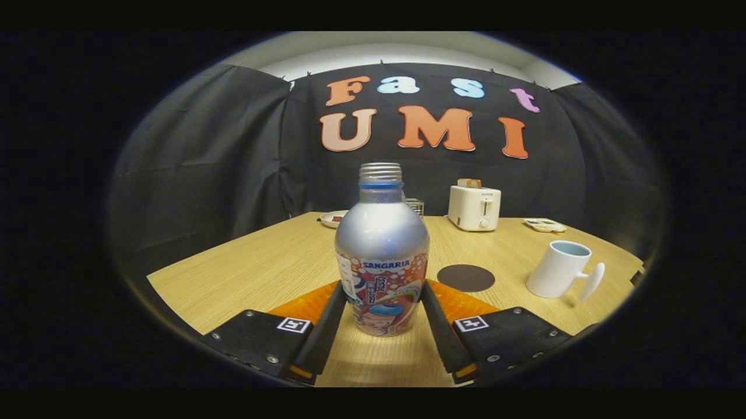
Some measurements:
the depth move for the silver metal bottle to reach the white toaster, relative to the camera, is farther
Relative to the white toaster, the dark round coaster located at (470, 278) in camera depth is closer.
Toward the dark round coaster located at (470, 278), the white toaster must move in the image in this vertical direction: down.
